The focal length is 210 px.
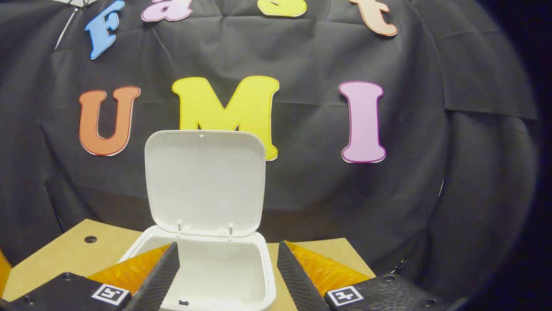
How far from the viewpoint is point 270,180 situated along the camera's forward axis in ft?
2.124

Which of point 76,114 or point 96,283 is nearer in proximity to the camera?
point 96,283

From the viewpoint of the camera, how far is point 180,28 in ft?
1.819

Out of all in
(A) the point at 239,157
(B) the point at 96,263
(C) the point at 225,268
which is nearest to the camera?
(A) the point at 239,157

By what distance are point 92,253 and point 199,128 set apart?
0.636 metres

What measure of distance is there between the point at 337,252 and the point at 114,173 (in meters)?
0.885

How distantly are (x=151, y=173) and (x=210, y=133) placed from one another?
0.378 ft

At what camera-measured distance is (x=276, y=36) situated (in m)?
0.602

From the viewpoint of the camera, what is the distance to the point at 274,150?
64.0cm

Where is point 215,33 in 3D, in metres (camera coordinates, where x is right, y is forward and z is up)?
(-0.185, 0.581, 0.489)

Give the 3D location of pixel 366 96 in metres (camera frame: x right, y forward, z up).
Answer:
(0.316, 0.617, 0.218)

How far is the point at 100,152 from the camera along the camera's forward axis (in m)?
0.553

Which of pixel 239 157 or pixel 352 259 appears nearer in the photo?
pixel 239 157

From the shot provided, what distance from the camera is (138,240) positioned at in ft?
0.793

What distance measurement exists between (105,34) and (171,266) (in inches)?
39.27

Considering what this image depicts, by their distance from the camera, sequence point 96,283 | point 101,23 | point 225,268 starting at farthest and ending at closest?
point 101,23, point 225,268, point 96,283

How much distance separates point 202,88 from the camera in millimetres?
597

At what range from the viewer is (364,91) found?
0.616 meters

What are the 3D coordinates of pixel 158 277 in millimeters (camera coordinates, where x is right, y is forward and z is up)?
(-63, 85, -82)

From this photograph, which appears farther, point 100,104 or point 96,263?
point 100,104

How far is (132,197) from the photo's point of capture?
1.929 feet

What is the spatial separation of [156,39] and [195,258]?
80.6 centimetres

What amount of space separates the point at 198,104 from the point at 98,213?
26.15 inches
